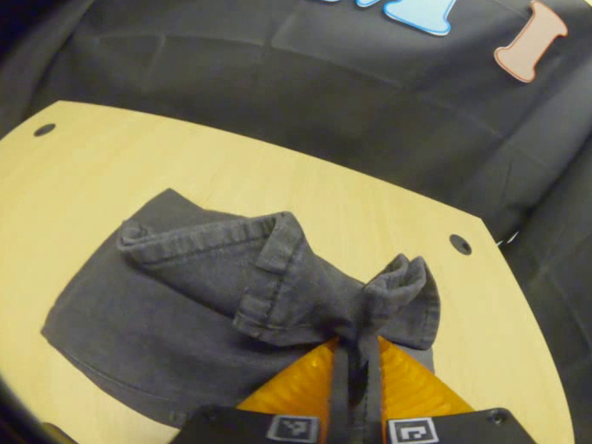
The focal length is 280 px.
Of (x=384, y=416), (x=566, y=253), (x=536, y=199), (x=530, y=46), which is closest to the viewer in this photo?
(x=384, y=416)

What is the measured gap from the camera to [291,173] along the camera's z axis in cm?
51.5

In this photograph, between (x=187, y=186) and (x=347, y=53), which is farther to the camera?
(x=347, y=53)

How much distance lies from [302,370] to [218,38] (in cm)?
76.2

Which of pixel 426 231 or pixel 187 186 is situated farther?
pixel 426 231

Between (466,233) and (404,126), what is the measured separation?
33.3cm

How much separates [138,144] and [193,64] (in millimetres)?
310

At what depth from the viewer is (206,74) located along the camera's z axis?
59.0 centimetres

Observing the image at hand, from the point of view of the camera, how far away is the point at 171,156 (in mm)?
464

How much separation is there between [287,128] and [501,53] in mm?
595

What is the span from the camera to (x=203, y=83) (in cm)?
60.5

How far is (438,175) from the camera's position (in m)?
0.672

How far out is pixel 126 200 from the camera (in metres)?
0.350

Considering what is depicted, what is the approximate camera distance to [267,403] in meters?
0.079

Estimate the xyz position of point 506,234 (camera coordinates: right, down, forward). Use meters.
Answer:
(0.710, 0.045, 0.739)

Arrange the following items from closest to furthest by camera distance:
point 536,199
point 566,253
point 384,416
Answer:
point 384,416, point 566,253, point 536,199

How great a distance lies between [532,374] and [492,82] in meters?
0.738

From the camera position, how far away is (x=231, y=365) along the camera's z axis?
145 millimetres

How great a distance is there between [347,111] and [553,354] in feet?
2.917

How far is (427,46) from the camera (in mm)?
459

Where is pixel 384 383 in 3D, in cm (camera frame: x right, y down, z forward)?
(3.1, 7.3, 8.7)

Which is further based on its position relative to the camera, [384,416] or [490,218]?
[490,218]

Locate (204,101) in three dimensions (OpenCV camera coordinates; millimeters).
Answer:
(-257, -351, 633)
